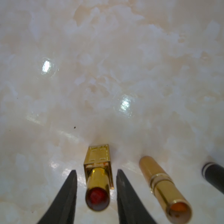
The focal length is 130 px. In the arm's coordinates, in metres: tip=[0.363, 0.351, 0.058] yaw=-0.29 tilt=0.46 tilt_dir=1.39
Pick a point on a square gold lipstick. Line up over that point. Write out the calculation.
Square gold lipstick: at (97, 180)
Going straight down, the gripper lands at: (97, 178)
Offset right in the picture ≈ 0.000 m
Offset up in the picture ≈ 0.005 m
Picture right, in the arm's axes = (cos(yaw), sin(yaw)) = (cos(-0.29), sin(-0.29)) = (0.958, -0.286)
Picture up, in the arm's axes = (-sin(yaw), cos(yaw)) = (0.286, 0.958)
Move = offset right * picture right + offset up * picture up = 0.000 * (0.958, -0.286) + 0.005 * (0.286, 0.958) = (0.001, 0.005) m
Goal = tip + move = (0.363, 0.351) + (0.001, 0.005) = (0.364, 0.356) m
Length of the move = sqrt(0.001^2 + 0.005^2) = 0.005 m
Lined up before the move (within 0.02 m)? 0.005 < 0.02, so yes
